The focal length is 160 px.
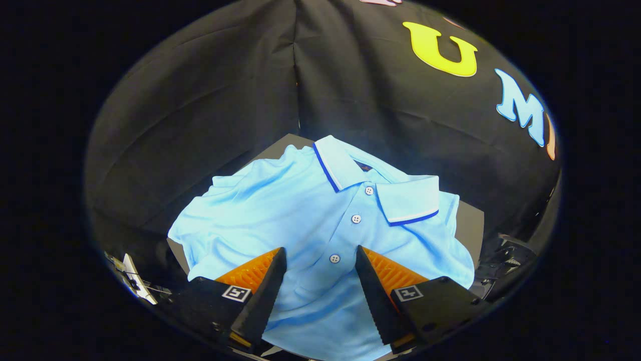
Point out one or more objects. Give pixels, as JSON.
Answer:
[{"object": "desk", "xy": [468, 220]}]

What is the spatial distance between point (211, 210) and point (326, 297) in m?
0.17

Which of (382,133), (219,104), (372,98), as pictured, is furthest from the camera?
(382,133)

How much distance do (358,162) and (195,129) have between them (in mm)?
603

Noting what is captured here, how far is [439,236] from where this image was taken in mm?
129

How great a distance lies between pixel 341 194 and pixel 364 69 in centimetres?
68.2

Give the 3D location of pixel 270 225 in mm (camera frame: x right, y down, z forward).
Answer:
(-56, 45, 158)

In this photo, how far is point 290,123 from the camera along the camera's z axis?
0.76 metres

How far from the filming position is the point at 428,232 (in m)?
0.13

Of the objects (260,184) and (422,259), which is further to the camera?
(260,184)

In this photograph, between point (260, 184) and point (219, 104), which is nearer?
point (260, 184)

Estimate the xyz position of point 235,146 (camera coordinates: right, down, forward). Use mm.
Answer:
(-386, -205, 611)

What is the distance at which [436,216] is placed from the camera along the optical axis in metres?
0.15

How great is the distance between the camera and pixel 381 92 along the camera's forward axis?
56.4 centimetres

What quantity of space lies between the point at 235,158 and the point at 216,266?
2.132ft

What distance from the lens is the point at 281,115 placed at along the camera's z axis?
2.259 feet

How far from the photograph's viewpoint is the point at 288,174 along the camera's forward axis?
0.21 metres

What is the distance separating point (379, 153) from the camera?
0.80 m
